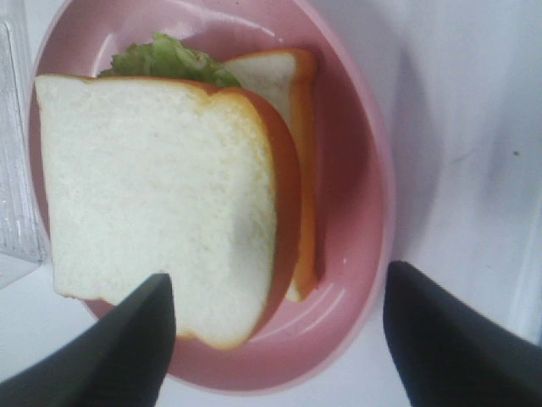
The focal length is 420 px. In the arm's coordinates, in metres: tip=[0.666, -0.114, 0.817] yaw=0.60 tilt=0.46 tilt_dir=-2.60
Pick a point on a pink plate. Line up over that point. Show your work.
Pink plate: pixel (311, 331)
Where the gripper would land: (346, 206)
Gap right in the image ≈ -0.010 m
Gap up in the image ≈ -0.062 m
Image right, in the arm's axes = (cos(yaw), sin(yaw)) = (cos(0.60), sin(0.60)) = (0.825, 0.565)
Image up, in the arm's axes = (-sin(yaw), cos(yaw)) = (-0.565, 0.825)
Move = gap right × image right + gap up × image up = -0.010 × (0.825, 0.565) + (-0.062) × (-0.565, 0.825) = (0.027, -0.057) m
New position = tip + move = (0.666, -0.114) + (0.027, -0.057) = (0.693, -0.171) m
Distance to move = √(0.027² + (-0.057)²) = 0.063 m
Already lined up (within 0.02 m)? 0.063 ≥ 0.02, so no
